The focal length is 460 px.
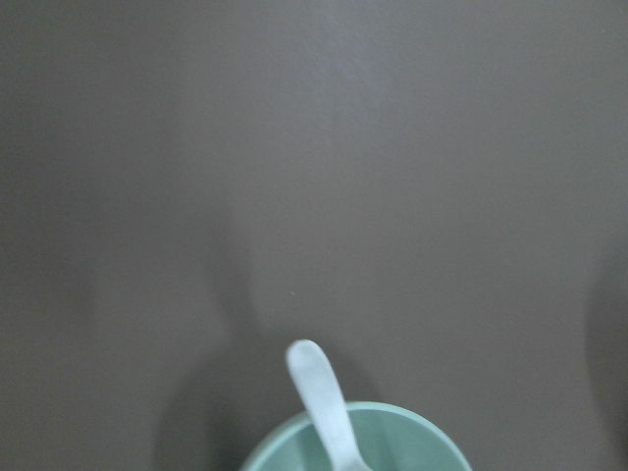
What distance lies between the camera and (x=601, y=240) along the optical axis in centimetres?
33.6

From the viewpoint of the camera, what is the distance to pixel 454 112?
0.311 metres

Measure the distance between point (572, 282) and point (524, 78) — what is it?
15.1cm

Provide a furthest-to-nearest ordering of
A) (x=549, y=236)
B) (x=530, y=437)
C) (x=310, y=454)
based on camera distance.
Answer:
(x=549, y=236)
(x=530, y=437)
(x=310, y=454)

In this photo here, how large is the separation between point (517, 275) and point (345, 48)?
0.189m

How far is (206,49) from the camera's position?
266mm

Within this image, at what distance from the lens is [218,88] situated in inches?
10.42

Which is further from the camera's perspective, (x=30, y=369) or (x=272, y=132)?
(x=272, y=132)

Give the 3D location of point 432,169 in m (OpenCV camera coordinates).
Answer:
(0.077, -0.045, 0.300)

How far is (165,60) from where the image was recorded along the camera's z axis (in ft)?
0.846

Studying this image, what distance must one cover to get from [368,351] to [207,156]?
147mm

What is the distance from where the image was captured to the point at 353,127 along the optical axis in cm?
28.7

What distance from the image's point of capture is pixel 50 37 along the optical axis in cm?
24.1

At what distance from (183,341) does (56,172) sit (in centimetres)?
10.9

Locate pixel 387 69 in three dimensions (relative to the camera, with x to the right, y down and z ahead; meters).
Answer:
(0.048, -0.111, 0.300)

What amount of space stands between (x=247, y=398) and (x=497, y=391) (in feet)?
0.530

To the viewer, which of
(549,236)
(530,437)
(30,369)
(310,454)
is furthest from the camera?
(549,236)

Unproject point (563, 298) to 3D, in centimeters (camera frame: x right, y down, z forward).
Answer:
(17.4, 4.2, 31.9)

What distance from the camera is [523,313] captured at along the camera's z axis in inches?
12.09

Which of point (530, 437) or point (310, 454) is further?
point (530, 437)

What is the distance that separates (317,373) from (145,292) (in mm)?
103

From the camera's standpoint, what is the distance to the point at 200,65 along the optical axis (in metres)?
0.263

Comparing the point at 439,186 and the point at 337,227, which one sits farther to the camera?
the point at 439,186
